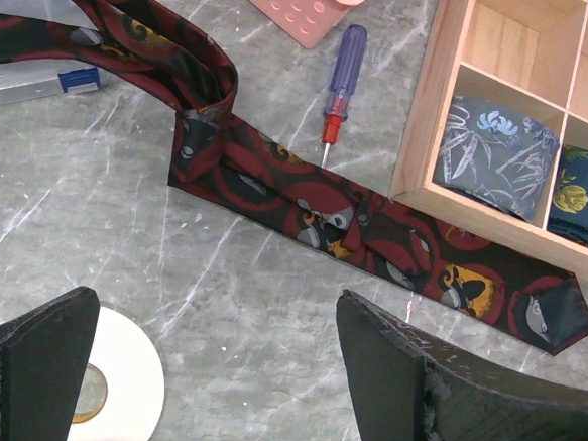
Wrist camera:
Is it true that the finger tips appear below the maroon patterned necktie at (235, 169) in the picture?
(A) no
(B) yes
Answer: B
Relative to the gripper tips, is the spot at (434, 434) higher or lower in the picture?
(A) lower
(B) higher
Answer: A
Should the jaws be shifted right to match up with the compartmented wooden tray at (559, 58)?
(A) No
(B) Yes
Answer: B
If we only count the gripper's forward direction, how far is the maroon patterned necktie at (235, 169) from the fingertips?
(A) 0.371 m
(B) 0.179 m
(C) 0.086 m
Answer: B
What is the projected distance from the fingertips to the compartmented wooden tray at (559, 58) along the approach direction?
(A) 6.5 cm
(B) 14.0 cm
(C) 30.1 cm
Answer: C
